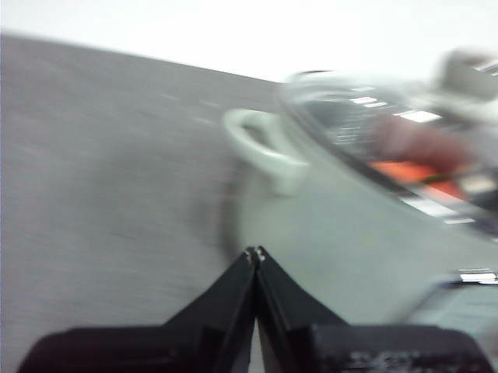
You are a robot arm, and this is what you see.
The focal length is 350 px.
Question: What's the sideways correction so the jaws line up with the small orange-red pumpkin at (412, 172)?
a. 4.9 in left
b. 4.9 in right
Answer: b.

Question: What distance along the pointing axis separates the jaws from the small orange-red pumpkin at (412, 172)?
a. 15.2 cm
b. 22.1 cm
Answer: a.

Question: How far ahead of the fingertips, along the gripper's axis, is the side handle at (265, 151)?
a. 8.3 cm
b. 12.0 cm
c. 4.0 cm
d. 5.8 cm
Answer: a.

